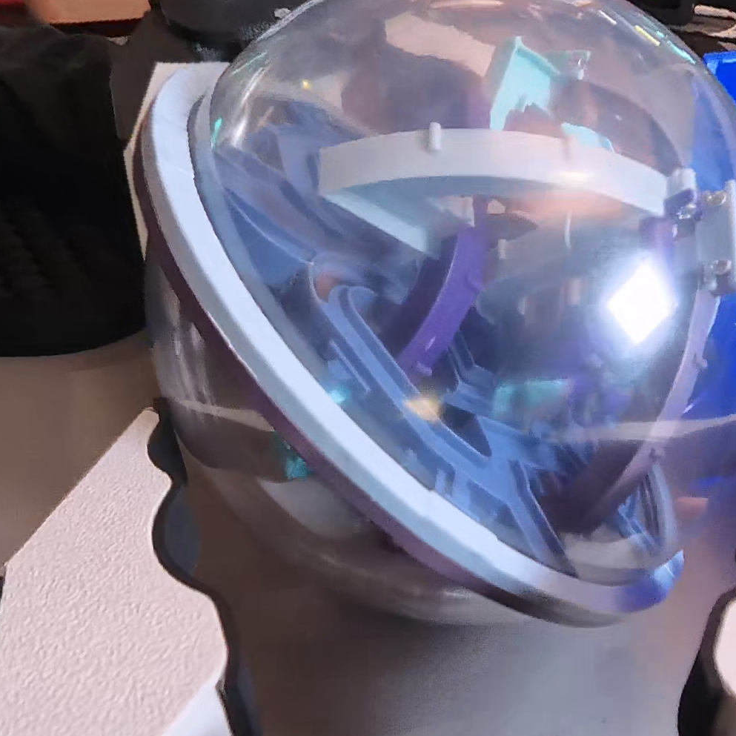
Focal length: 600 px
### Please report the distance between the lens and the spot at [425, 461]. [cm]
Depth: 9.0 centimeters.

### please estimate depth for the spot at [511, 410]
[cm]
That's 9.6 centimeters.

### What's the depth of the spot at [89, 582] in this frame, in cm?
The camera is 8.5 centimeters from the spot at [89, 582].

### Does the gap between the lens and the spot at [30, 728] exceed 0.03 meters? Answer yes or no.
yes

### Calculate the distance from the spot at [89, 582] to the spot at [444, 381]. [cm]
Roughly 5.7 centimeters in a straight line.

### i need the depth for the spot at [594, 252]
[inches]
Approximately 3.9 inches.

